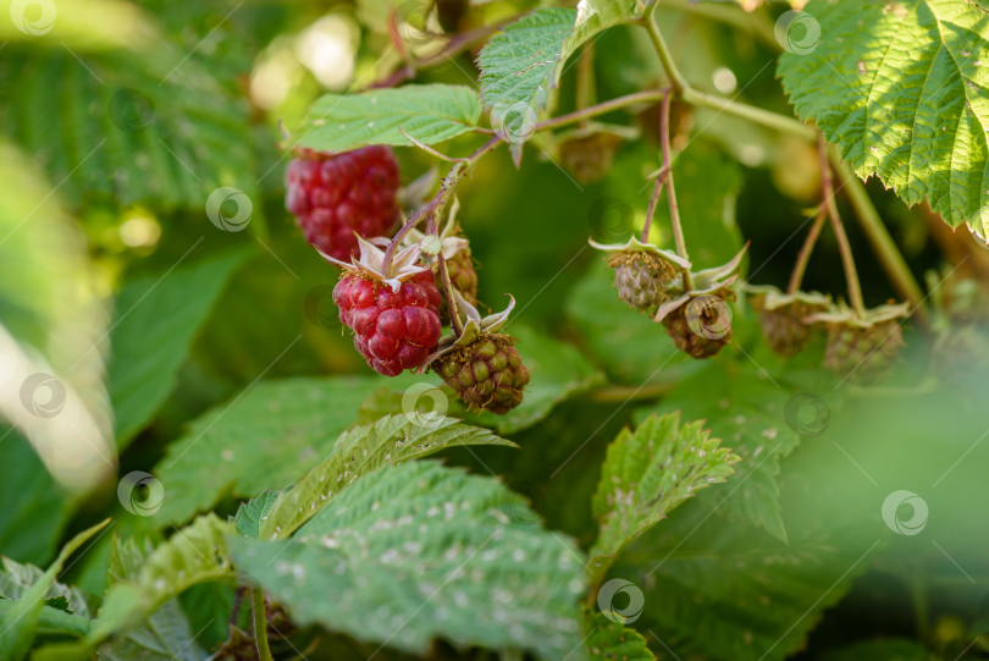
the unripe green raspberry at pixel (486, 373) distance from lens: 7 in
farther target (the green leaf at pixel (426, 565), the raspberry stem at pixel (673, 192)): the raspberry stem
the ripe red raspberry at pixel (343, 197) vs the spot at (694, 159) farther: the spot at (694, 159)
the spot at (525, 69) observed depth: 7 in
